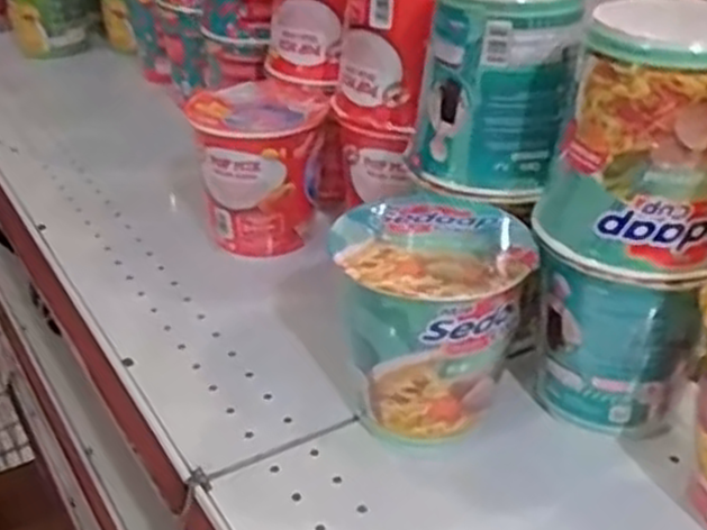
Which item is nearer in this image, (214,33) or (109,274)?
(109,274)

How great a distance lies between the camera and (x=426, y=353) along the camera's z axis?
0.452 metres

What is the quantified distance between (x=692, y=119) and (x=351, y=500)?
0.814ft

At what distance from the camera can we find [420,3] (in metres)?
0.565

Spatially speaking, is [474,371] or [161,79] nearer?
[474,371]

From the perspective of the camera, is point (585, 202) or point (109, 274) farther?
point (109, 274)

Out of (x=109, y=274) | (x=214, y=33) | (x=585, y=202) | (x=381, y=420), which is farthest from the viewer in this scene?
(x=214, y=33)

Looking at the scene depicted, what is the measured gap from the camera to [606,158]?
0.425 metres

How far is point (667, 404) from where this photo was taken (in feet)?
1.625

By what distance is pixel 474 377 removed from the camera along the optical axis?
1.544ft

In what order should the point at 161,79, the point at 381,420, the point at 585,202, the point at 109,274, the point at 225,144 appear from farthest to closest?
the point at 161,79, the point at 109,274, the point at 225,144, the point at 381,420, the point at 585,202

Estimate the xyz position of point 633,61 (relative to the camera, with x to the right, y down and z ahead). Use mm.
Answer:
(127, -93, 415)

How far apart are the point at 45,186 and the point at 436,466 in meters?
0.440

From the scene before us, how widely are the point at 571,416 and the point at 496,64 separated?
20.3cm

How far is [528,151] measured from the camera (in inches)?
19.99

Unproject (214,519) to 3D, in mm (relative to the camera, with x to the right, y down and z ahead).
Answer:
(-73, 133, 464)

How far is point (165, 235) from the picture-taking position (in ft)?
2.229

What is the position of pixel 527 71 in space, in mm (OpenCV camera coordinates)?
(94, -105, 490)

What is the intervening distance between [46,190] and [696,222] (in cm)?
53.1

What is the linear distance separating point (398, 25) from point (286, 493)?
0.985 feet

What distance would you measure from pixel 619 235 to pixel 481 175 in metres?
0.104

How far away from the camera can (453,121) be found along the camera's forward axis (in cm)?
51.3

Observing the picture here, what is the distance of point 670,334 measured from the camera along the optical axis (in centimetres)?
46.4
